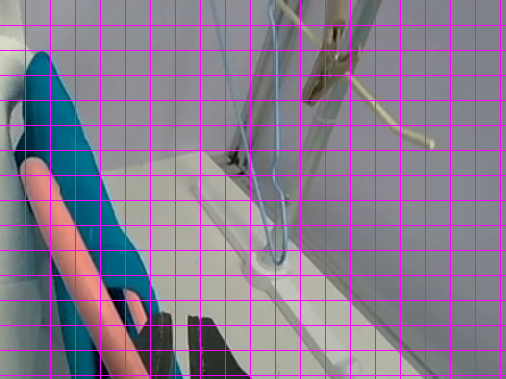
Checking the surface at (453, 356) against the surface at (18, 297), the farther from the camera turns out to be the surface at (453, 356).
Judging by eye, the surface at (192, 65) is 90.7 centimeters from the camera.
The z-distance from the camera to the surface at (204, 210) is 92.5 centimeters.
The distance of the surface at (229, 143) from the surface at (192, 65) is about 19.8 centimeters.
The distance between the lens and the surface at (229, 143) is 107.2 centimeters.
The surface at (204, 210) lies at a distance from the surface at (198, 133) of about 14.6 centimeters.
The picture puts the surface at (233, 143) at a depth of 107.2 centimeters.
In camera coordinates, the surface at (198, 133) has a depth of 100.7 centimeters.
